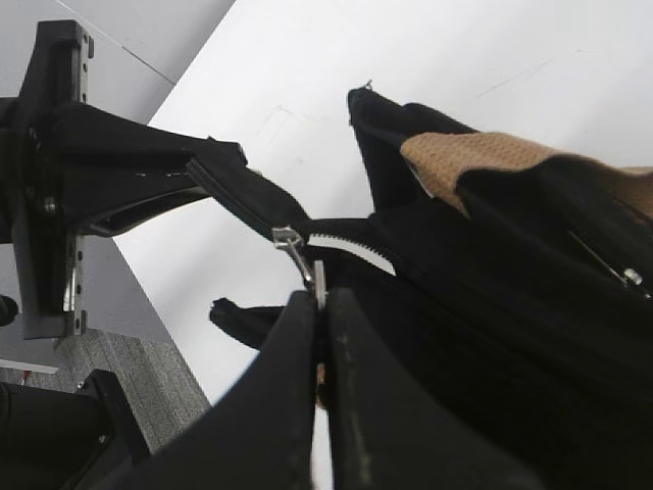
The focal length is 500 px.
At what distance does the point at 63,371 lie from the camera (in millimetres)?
1920

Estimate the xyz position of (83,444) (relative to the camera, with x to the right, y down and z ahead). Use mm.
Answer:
(-227, 201, 466)

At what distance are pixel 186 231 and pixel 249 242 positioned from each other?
108mm

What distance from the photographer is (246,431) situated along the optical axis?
66 mm

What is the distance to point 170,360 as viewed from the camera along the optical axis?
1.557 meters

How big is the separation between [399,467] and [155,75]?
76.6cm

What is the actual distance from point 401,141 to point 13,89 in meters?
0.663

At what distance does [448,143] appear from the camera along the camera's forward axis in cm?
16.3

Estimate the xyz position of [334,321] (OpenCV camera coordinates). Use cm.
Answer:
(0.1, 1.9, 10.1)

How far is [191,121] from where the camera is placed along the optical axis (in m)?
0.641

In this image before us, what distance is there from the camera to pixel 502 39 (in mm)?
395

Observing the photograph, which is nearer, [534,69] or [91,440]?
[534,69]

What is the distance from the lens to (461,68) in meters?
0.410

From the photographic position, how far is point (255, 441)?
0.064 m

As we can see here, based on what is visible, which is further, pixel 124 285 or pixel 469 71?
pixel 124 285

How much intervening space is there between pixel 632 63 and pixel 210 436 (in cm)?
36.2

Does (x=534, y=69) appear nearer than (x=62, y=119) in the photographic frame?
No
